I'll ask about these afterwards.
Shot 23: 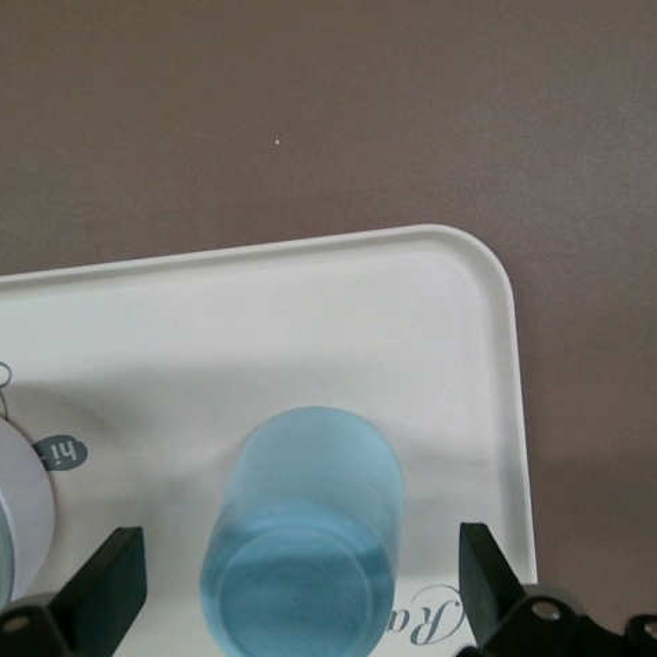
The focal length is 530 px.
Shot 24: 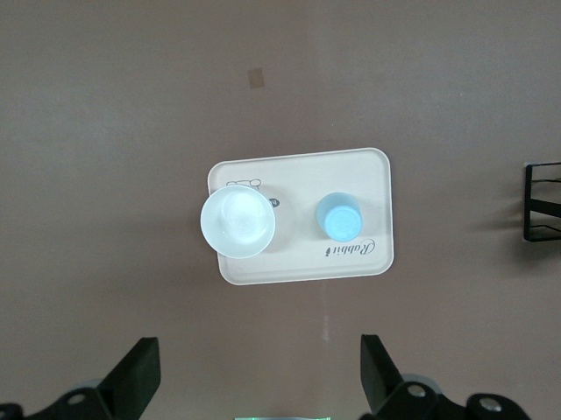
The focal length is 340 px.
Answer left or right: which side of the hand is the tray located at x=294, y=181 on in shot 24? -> Right.
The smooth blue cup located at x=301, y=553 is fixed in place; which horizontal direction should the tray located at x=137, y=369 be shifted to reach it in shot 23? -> Right.
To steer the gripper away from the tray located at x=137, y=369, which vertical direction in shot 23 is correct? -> Down.
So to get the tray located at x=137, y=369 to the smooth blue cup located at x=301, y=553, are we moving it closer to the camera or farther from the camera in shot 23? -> Closer.
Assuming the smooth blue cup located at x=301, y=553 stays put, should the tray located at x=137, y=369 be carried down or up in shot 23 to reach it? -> Down.
